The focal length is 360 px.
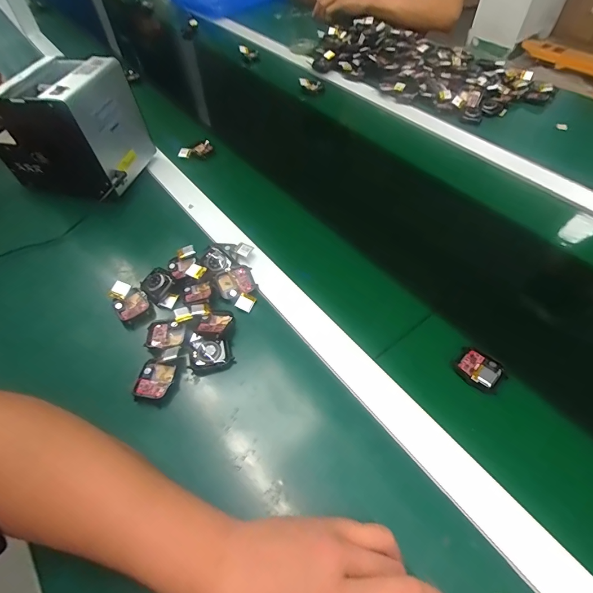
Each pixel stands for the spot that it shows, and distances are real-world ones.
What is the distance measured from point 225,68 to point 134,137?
2.915ft

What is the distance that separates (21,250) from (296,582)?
0.54 meters

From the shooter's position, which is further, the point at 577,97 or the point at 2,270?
the point at 577,97

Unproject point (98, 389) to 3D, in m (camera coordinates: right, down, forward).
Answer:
(-0.205, 0.097, 0.363)

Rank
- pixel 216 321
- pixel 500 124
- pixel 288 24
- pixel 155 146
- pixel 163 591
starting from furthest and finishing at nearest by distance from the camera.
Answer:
pixel 288 24
pixel 500 124
pixel 155 146
pixel 216 321
pixel 163 591

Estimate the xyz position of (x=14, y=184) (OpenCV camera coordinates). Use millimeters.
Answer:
(-436, -173, 551)

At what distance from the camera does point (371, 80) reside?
759 millimetres

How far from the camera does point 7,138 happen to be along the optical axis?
0.51m

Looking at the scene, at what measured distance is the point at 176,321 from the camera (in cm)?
39.5

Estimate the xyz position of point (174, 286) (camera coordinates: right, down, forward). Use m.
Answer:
(-0.146, -0.011, 0.425)

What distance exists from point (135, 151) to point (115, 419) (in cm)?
40.9

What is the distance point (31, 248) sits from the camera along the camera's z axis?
505mm

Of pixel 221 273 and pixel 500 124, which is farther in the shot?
pixel 500 124

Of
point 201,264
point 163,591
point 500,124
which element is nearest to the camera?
point 163,591

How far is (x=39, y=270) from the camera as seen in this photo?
53.3 cm

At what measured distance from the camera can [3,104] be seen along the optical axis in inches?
18.00

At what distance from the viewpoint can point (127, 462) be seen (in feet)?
0.90

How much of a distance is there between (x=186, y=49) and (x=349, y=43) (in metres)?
0.70

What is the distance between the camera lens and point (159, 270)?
43.7 centimetres

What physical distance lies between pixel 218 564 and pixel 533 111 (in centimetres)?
86.1

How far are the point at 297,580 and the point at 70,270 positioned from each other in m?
0.55

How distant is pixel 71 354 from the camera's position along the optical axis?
15.10 inches

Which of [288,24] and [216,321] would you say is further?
[288,24]
